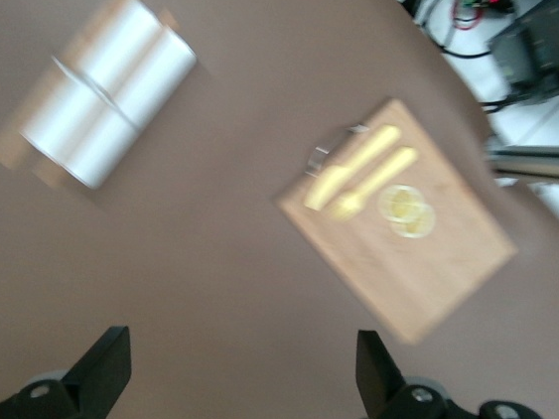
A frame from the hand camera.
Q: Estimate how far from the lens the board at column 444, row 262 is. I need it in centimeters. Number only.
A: 64.0
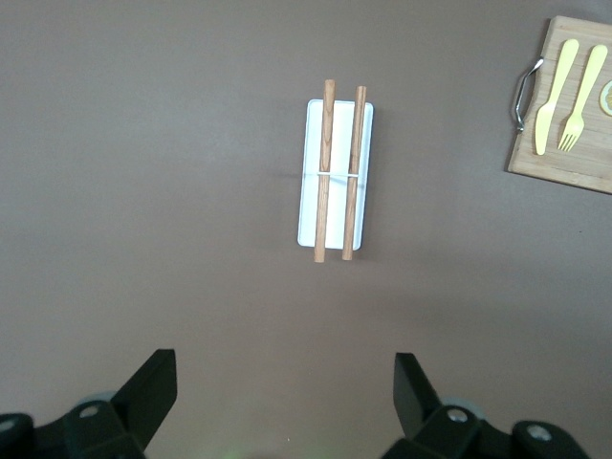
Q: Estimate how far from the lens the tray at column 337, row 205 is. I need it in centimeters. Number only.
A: 57.4
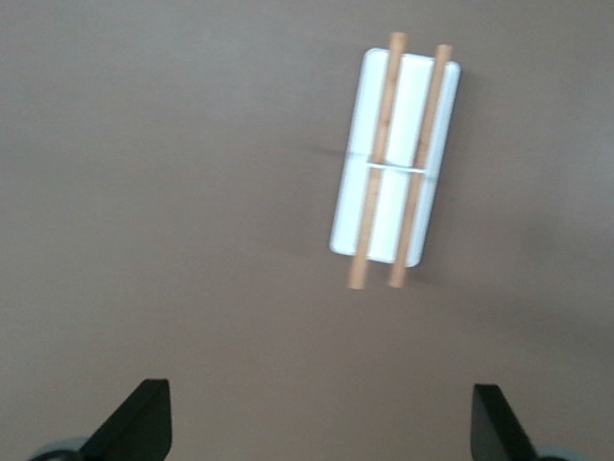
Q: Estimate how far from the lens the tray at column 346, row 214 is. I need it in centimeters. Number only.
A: 60.4
